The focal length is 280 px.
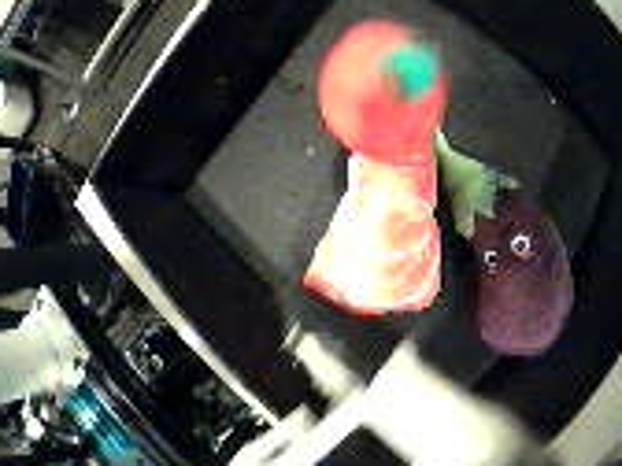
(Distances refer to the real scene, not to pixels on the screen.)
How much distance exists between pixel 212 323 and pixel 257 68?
0.784 feet

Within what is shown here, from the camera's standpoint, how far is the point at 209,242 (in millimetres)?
262

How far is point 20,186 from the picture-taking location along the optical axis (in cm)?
77.5

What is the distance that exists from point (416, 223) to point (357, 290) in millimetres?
66

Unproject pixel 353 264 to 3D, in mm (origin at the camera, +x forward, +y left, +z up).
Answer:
(222, -33, -24)

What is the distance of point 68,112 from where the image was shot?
1032mm

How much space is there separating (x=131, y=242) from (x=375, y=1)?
1.160 feet

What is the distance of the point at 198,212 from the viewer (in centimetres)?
29.2

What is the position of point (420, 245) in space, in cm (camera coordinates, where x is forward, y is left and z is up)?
(21.7, -8.3, -1.1)

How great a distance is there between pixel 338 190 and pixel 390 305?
0.386ft

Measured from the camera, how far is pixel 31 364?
0.224 m

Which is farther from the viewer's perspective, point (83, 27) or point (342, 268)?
point (83, 27)

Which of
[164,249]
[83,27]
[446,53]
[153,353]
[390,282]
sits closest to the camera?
[164,249]

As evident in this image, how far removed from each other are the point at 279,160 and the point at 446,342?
9.86 inches

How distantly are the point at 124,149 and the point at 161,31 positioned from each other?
1284 mm

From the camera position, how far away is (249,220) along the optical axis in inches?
11.54

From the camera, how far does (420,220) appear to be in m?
0.216

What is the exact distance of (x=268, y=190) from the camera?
0.289 metres

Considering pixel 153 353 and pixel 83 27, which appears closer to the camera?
pixel 153 353

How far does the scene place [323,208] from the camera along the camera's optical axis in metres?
0.284

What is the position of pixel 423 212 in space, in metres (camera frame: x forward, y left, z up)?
(0.218, -0.087, 0.013)

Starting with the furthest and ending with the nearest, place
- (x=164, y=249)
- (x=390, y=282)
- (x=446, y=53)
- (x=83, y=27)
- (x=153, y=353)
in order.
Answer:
(x=83, y=27) > (x=153, y=353) > (x=446, y=53) > (x=390, y=282) > (x=164, y=249)
